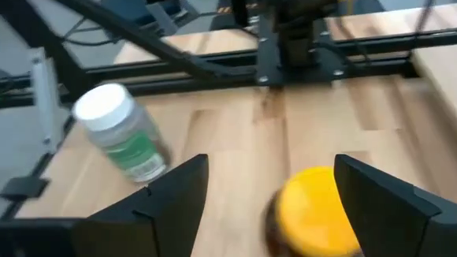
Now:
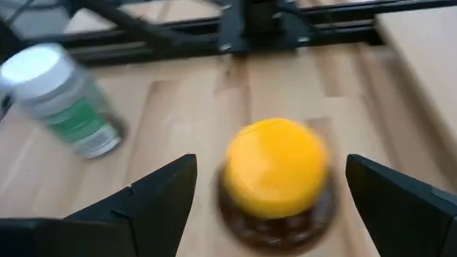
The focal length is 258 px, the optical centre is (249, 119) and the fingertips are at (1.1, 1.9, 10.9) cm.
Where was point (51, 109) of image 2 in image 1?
[112, 140]
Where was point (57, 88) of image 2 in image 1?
[120, 123]
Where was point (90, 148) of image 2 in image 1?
[140, 174]
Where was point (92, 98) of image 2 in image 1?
[147, 130]
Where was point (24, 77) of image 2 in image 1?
[95, 114]
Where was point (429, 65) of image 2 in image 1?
out of view
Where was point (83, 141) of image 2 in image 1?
[136, 168]
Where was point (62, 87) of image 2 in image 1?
[124, 122]
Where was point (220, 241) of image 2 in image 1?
out of view
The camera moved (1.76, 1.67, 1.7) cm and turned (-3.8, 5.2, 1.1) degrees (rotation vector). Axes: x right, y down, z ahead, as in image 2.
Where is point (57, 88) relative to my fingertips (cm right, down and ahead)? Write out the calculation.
In image 1: (120, 123)
Lens distortion: small
Without the rotation = (120, 123) rotated by (3.8, -5.2, -1.1) degrees = (89, 108)
Shift in x = 89 - 57 = 32 px
Pixels from centre = 89 - 249 = -160 px
Depth = (focal length · move right - pixels from centre · move ahead) / shift = (258 · 1.76 - (-160) · 1.7) / 32 = (454.08 - (-272)) / 32 = 726.08 / 32 = 22.7 cm
Right of the camera ≈ -17.2 cm
Down from the camera ≈ -2.7 cm
Offset = (right, down, depth) - fingertips = (-17.2, -2.7, 22.7) - (1.1, 1.9, 10.9) = (-18.3, -4.6, 11.8) cm
Between the fingers? no
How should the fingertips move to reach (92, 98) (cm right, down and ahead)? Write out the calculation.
In image 1: (147, 130)
Lens distortion: small
Without the rotation = (147, 130) rotated by (3.8, -5.2, -1.1) degrees = (119, 115)
Shift in x = 119 - 92 = 27 px
Pixels from centre = 119 - 249 = -130 px
Depth = (focal length · move right - pixels from centre · move ahead) / shift = (258 · 1.76 - (-130) · 1.7) / 27 = (454.08 - (-221)) / 27 = 675.08 / 27 = 25.0 cm
Right of the camera ≈ -15.4 cm
Down from the camera ≈ -2.0 cm
Offset = (right, down, depth) - fingertips = (-15.4, -2.0, 25.0) - (1.1, 1.9, 10.9) = (-16.5, -3.9, 14.1) cm
Between the fingers? no
